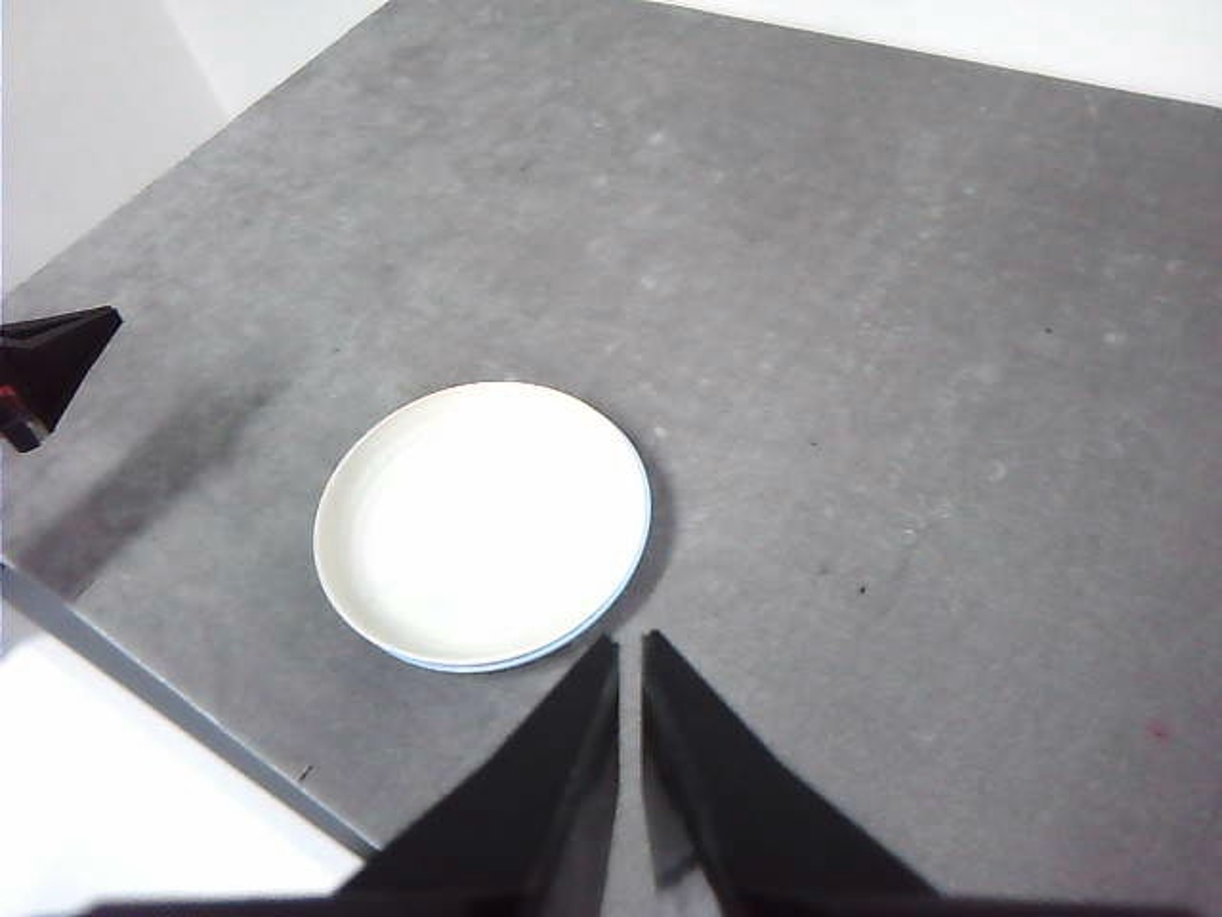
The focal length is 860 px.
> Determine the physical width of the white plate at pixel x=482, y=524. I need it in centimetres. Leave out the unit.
19.5
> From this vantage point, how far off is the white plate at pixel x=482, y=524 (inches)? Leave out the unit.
21.3
